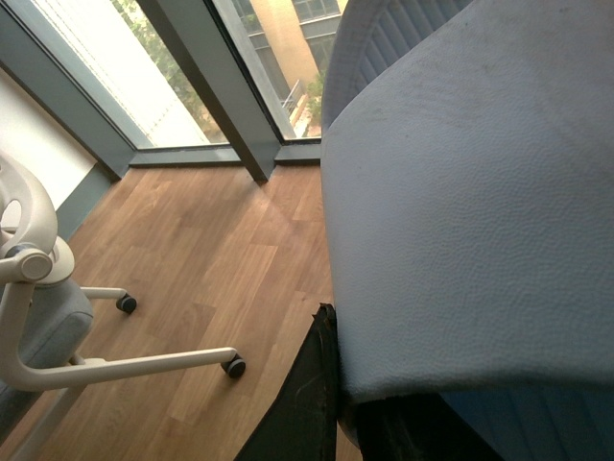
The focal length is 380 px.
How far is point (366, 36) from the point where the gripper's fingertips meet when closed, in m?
0.090

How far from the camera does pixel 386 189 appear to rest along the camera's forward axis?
76 mm

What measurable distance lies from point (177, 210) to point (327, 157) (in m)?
1.368

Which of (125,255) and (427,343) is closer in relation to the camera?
(427,343)

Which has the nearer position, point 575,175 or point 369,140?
point 575,175

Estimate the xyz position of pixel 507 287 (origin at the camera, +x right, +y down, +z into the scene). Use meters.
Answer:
(0.032, 0.008, 0.061)

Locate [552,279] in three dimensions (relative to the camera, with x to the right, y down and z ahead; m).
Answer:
(0.039, 0.007, 0.060)

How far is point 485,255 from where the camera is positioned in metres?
0.062

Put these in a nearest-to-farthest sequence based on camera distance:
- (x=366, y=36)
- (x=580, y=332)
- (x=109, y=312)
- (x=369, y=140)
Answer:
(x=580, y=332), (x=369, y=140), (x=366, y=36), (x=109, y=312)

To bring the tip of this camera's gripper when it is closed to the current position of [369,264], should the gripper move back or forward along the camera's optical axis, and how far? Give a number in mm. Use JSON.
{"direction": "back", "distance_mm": 26}

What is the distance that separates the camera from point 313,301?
917 millimetres

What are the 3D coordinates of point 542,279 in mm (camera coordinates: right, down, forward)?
(37, 7, 60)

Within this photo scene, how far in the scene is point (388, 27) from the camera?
124 millimetres

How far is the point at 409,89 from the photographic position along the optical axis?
82mm

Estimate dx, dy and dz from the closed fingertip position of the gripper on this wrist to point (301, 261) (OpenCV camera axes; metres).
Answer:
(-0.022, 0.046, 0.908)

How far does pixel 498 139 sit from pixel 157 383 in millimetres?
1049

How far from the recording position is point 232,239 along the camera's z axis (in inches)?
46.12

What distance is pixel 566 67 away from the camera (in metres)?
0.067

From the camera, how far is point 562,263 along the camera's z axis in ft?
0.197

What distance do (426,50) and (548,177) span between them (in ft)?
0.128

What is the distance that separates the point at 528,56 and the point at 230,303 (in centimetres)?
99.9

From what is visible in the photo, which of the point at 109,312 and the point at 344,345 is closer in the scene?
the point at 344,345

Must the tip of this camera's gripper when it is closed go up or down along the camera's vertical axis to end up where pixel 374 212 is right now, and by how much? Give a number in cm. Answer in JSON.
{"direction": "up", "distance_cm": 2.6}

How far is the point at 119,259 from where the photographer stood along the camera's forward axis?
1324 millimetres

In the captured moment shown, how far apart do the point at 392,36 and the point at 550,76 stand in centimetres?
7.0

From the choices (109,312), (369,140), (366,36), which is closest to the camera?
(369,140)

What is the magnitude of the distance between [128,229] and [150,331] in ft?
1.726
